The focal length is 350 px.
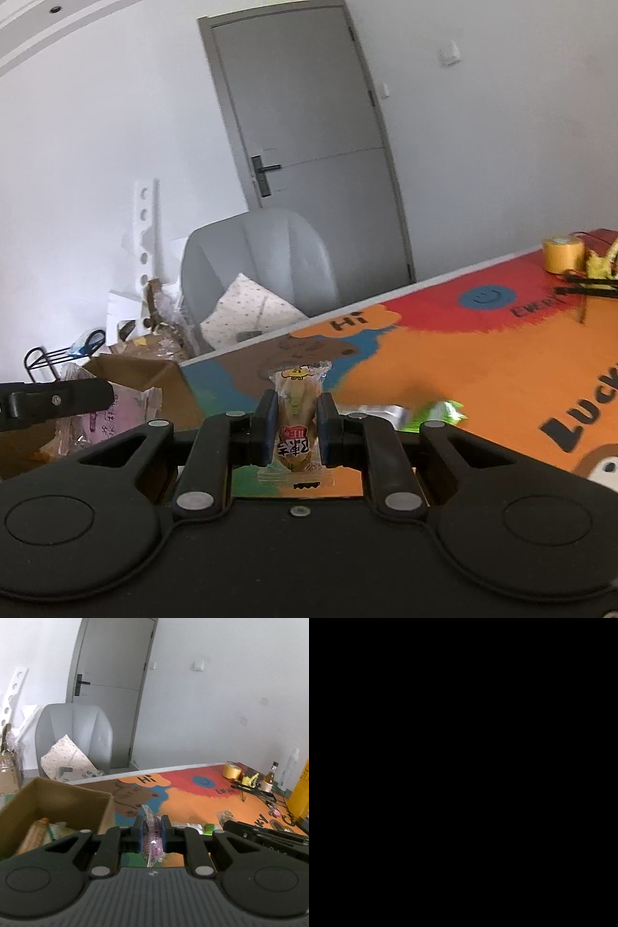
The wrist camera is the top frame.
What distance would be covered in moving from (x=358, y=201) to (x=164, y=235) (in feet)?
3.688

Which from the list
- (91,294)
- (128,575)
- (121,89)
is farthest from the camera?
(91,294)

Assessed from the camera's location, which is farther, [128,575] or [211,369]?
[211,369]

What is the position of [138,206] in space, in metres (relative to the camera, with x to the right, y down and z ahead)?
(-0.930, -0.563, 1.736)

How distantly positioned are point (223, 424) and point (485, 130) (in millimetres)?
1386

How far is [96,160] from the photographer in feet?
5.333

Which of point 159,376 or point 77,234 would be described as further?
point 77,234

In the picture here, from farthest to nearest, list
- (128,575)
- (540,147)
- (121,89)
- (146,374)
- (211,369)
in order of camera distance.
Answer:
(121,89) → (540,147) → (211,369) → (146,374) → (128,575)

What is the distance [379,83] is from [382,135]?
0.327 metres

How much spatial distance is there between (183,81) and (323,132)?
0.864 metres

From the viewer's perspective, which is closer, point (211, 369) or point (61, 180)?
point (211, 369)

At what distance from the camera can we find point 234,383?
1.526 feet

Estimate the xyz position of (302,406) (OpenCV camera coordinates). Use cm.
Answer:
(-0.2, 3.5, 12.5)

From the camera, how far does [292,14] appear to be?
1.571 meters

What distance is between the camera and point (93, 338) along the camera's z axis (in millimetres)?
1700

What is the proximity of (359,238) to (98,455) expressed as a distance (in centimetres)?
209.8

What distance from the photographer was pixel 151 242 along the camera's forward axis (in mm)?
1778

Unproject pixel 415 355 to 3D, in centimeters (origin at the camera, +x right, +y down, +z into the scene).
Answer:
(12.9, 5.7, 41.7)

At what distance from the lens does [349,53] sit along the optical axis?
1709mm

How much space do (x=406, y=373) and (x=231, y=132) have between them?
1.794 meters

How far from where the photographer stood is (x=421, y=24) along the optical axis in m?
1.102

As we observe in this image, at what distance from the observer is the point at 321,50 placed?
167.9cm

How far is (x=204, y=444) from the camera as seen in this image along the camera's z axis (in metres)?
0.078
